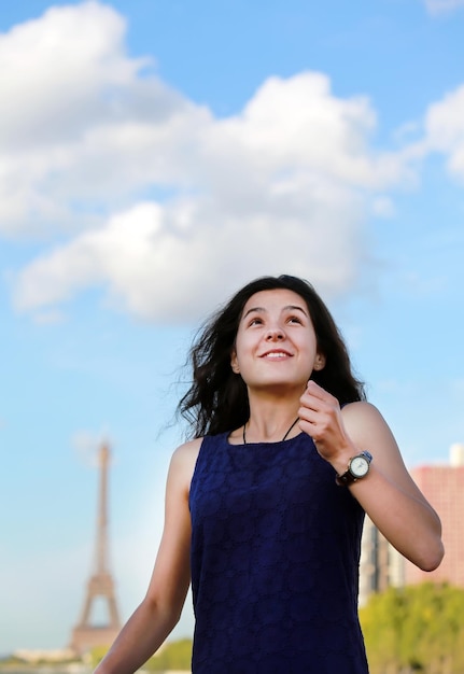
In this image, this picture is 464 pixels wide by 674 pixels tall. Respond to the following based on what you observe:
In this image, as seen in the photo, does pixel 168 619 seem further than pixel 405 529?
Yes

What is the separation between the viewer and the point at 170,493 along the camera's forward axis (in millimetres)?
3887

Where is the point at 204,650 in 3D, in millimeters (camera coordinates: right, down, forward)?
(-76, 856, 3428)

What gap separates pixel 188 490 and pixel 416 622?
5219cm

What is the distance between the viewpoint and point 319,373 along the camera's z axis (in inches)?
159

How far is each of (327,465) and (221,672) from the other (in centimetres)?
62

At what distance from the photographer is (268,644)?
3.29 meters

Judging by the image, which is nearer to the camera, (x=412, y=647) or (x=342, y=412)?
(x=342, y=412)

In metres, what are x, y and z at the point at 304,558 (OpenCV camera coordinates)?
(0.19, 0.59, 3.37)

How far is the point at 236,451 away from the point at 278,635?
0.61 meters

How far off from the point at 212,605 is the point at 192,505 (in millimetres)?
324

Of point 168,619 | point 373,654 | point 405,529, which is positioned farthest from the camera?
point 373,654

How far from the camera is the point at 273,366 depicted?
3.67 metres

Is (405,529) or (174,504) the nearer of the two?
(405,529)

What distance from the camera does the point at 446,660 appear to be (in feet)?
179

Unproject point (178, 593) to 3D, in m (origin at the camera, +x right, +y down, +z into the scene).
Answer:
(-0.16, 0.78, 3.83)

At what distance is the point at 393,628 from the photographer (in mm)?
53656

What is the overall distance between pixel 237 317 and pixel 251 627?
1110 millimetres

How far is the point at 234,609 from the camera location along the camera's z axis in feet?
11.1

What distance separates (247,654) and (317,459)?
56 cm

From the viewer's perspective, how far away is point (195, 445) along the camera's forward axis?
3.92 m

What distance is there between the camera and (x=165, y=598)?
3.81 metres

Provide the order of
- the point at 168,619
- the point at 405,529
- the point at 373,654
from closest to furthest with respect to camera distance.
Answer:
the point at 405,529 < the point at 168,619 < the point at 373,654
